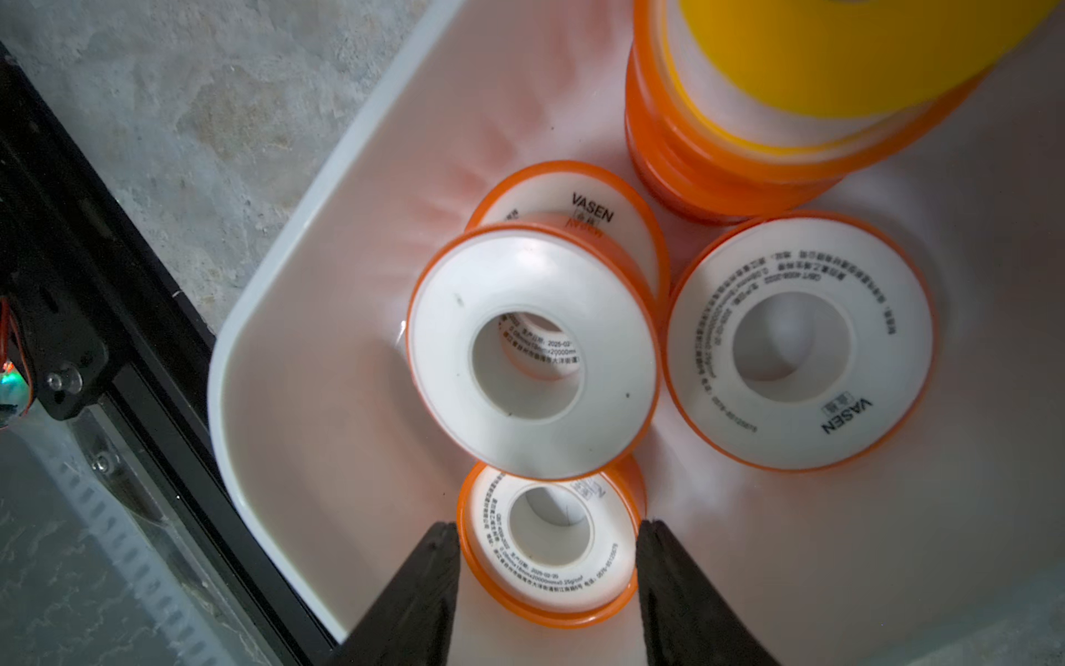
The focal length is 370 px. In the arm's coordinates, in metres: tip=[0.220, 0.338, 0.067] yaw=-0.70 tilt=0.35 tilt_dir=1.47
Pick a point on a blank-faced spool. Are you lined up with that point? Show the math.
Blank-faced spool: pixel (549, 276)
Where the gripper would land: (570, 436)
Error right in the image ≈ 0.000 m
Error up in the image ≈ 0.062 m
Image right, in the arm's axes = (cos(yaw), sin(yaw)) = (cos(-0.70), sin(-0.70)) = (0.765, -0.644)
Image up, in the arm's axes = (-sin(yaw), cos(yaw)) = (0.644, 0.765)
Move = error right · image right + error up · image up = 0.000 · (0.765, -0.644) + 0.062 · (0.644, 0.765) = (0.040, 0.047) m
New position = tip + move = (0.220, 0.338) + (0.040, 0.047) = (0.260, 0.385) m
Distance to move = √(0.040² + 0.047²) = 0.062 m
Lined up (within 0.02 m)? 0.062 ≥ 0.02, so no
